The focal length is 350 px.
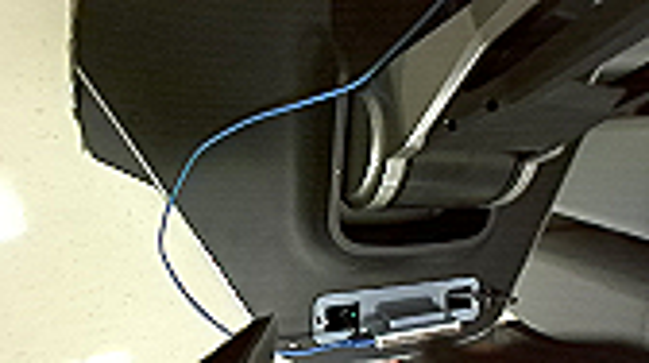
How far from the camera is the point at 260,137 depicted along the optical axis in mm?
331

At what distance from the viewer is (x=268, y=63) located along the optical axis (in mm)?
333

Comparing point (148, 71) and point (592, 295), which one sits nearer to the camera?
point (148, 71)

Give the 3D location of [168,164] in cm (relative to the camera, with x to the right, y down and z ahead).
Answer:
(-13.9, -1.6, 31.0)

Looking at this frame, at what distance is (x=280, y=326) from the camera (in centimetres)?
35.0

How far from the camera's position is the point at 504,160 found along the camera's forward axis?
33.0cm

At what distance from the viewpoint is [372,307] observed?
0.39 m

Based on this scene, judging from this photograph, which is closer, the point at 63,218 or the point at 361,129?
the point at 361,129

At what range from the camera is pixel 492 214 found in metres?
0.42

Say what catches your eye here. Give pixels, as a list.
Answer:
- blue cable (191, 160)

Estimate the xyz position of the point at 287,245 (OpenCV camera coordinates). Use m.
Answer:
(-0.036, 0.063, 0.345)

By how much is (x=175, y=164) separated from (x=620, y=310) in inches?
31.98

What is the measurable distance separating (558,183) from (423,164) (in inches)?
12.27

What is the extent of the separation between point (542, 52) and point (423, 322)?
0.976 ft

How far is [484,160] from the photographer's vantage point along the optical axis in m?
0.32

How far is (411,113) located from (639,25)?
0.475ft

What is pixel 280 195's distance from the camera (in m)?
0.34
